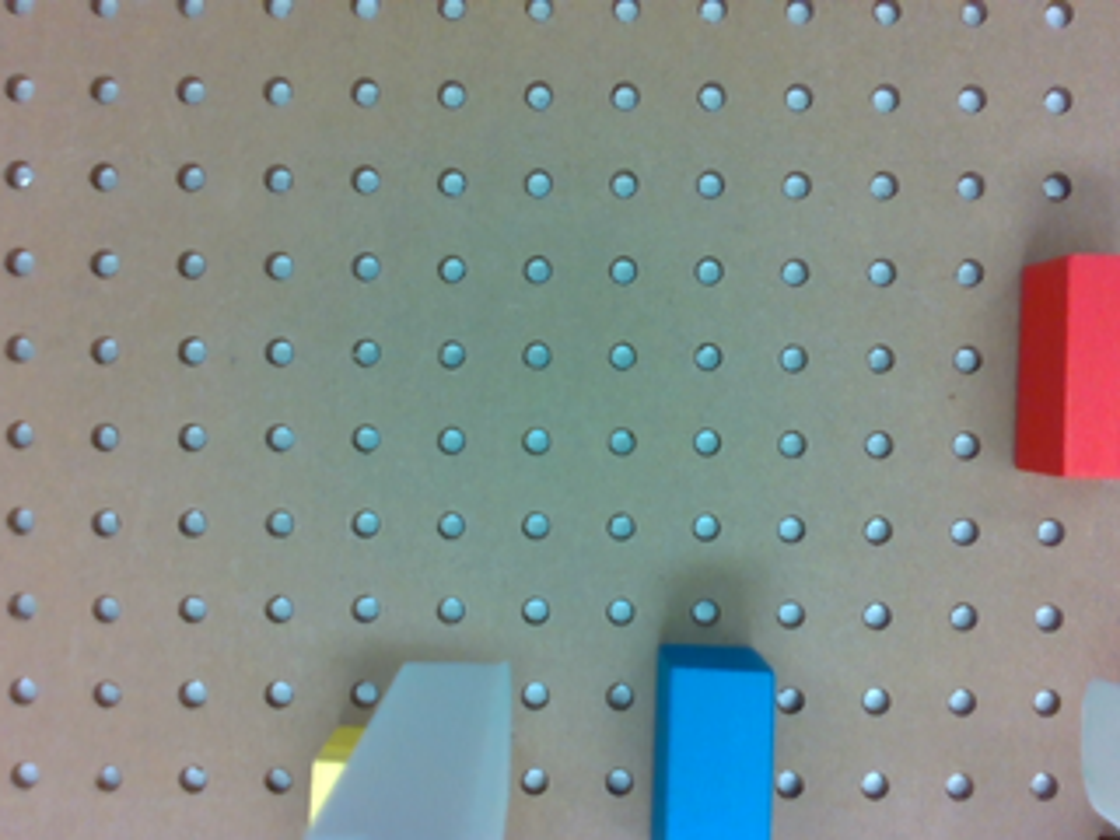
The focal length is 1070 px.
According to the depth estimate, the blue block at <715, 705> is 28.3 centimeters from the camera.
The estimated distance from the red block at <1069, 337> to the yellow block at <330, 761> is 22.3 centimeters.
